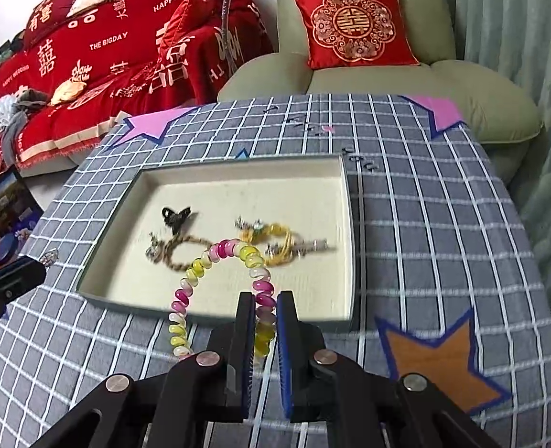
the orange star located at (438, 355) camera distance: 21 cm.
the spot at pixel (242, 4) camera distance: 122 cm.
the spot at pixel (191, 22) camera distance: 95 cm.
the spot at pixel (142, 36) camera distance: 129 cm.
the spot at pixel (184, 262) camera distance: 31 cm.
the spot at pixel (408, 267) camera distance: 28 cm.
